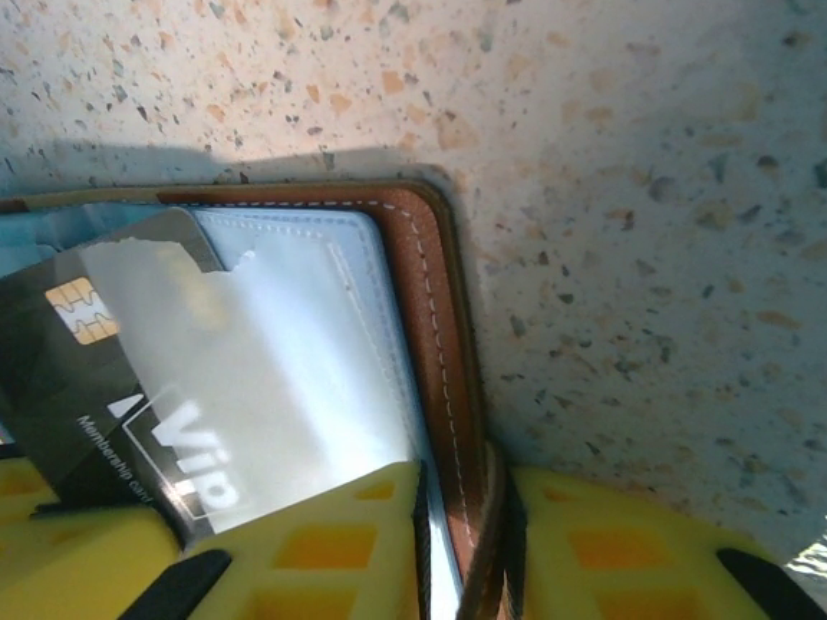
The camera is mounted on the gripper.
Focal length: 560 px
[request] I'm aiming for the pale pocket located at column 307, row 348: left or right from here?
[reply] Left.
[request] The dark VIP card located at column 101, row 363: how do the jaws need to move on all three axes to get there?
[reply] Left by 6.8 centimetres, up by 1.3 centimetres, forward by 1.7 centimetres.
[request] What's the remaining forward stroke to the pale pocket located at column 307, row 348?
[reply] 0.9 centimetres.
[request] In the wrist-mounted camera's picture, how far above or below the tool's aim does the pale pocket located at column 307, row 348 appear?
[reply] Up by 2.2 centimetres.
